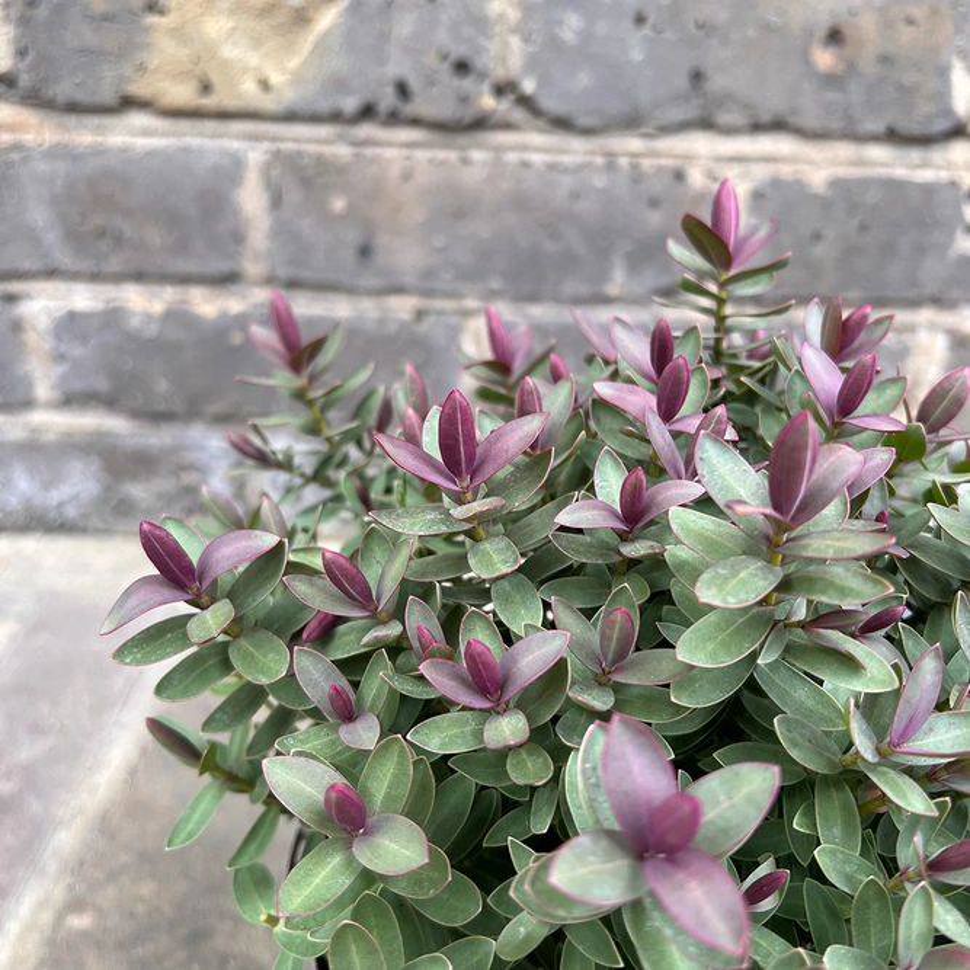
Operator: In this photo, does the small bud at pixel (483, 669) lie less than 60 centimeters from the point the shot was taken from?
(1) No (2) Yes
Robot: (2)
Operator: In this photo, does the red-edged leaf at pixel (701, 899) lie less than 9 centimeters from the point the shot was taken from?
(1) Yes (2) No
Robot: (2)
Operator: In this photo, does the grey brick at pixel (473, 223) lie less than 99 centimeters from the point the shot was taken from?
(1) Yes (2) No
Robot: (1)
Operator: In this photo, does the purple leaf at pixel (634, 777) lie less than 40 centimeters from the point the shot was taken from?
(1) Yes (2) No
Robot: (1)
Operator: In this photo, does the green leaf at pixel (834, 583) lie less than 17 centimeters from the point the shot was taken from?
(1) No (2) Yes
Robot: (1)
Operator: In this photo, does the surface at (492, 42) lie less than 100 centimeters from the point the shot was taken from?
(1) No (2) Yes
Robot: (2)
